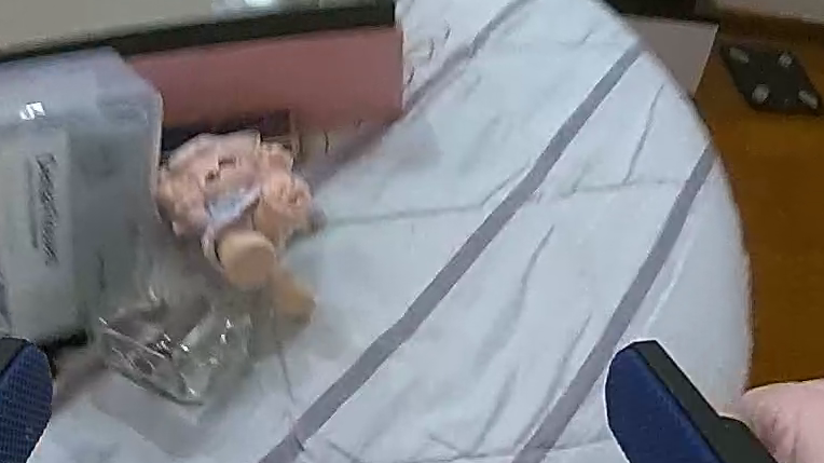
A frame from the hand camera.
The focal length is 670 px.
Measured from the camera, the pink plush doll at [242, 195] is 22 cm away.
